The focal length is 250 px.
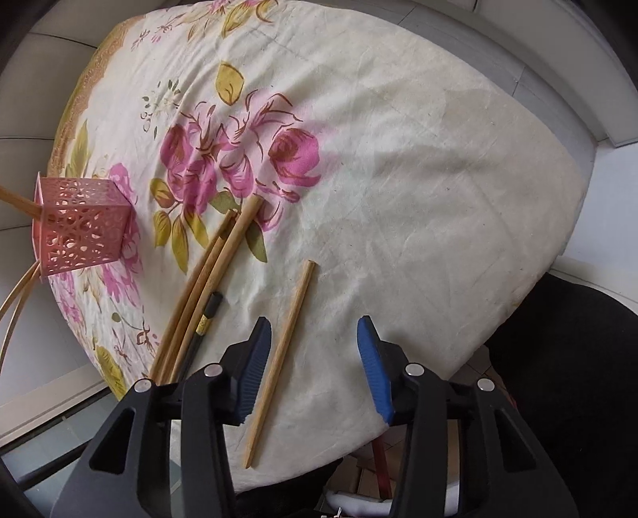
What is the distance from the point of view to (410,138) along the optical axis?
0.365 feet

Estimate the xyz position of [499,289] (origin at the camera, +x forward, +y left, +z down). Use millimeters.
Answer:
(108, -103, 15)

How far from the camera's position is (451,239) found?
0.114 meters

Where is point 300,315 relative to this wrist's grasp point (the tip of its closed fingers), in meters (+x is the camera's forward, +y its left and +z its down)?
(0.018, 0.010, -0.005)

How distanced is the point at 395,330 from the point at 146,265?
0.211 metres

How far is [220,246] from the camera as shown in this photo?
15.4 centimetres

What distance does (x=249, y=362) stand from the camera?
83 millimetres

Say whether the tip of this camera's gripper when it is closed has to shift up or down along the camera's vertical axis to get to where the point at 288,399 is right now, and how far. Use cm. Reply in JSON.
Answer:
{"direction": "down", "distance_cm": 6.3}

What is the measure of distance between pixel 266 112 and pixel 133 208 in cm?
15.9

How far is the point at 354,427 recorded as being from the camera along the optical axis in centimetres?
14.8

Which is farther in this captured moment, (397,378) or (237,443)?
(237,443)

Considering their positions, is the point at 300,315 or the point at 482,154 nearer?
the point at 482,154

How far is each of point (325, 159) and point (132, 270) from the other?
0.694 ft

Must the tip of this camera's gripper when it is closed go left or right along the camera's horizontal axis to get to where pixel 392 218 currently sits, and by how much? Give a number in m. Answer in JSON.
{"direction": "right", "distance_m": 0.039}

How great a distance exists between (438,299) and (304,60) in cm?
16.8

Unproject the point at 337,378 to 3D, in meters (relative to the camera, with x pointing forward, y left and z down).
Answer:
(0.145, -0.015, 0.074)

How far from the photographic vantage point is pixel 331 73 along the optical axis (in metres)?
0.116

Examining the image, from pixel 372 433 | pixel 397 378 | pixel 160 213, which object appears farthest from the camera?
pixel 160 213

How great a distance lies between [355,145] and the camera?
121 millimetres

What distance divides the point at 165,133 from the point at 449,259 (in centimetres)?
23.2

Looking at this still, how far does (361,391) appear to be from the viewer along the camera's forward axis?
0.142 m

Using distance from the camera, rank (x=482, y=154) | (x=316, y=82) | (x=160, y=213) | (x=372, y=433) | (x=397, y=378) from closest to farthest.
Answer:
(x=397, y=378) < (x=482, y=154) < (x=316, y=82) < (x=372, y=433) < (x=160, y=213)

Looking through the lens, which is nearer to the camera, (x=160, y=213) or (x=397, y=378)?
(x=397, y=378)

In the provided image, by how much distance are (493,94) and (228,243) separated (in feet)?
0.628

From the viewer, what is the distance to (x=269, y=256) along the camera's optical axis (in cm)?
14.6

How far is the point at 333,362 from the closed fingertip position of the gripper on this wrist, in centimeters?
3.2

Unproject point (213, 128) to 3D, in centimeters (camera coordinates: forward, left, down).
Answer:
(14.5, 7.2, -9.6)
